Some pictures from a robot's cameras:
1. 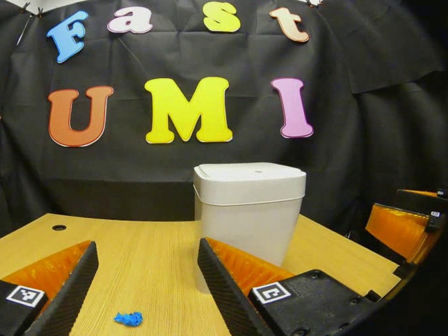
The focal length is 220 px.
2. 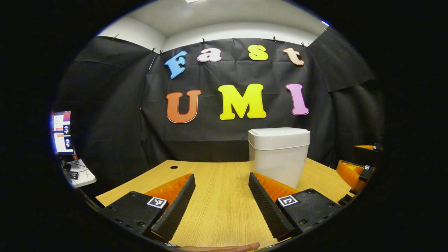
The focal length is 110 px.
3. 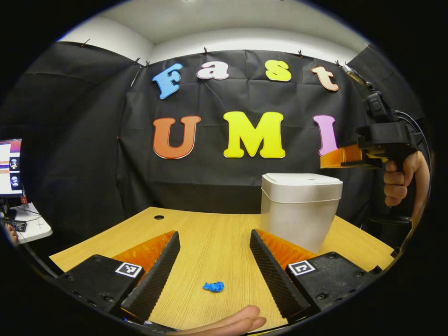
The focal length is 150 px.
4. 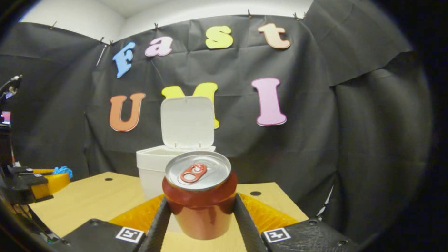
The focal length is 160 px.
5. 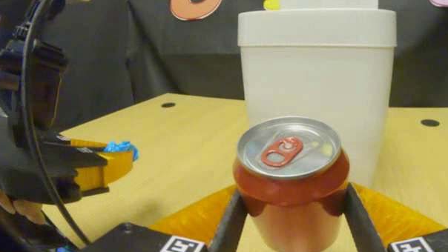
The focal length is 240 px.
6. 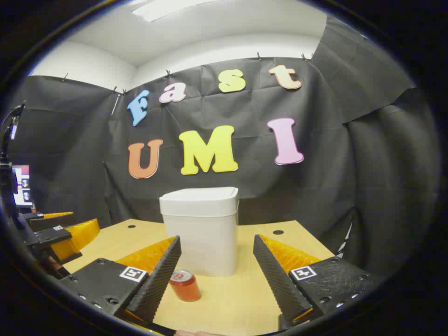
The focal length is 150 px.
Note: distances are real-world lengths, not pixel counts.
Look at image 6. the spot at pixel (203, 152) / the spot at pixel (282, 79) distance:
78 cm
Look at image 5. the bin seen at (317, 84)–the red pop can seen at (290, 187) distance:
18 cm
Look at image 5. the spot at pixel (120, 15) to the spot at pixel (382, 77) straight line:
117 cm
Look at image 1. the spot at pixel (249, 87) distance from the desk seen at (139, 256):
76 cm
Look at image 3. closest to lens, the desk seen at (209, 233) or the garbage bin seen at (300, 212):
the garbage bin
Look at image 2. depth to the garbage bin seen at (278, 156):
26 cm
